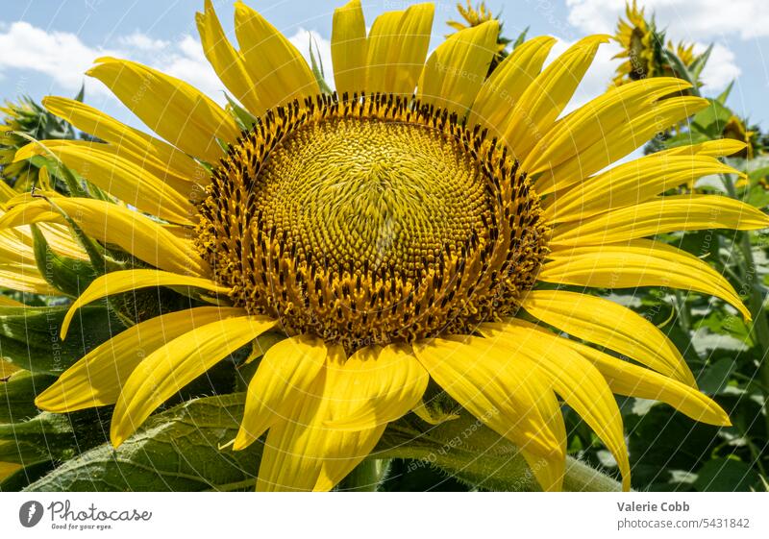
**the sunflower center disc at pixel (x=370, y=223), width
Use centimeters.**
14.4 cm

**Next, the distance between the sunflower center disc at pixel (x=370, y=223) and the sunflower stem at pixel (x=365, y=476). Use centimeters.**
10.2 cm

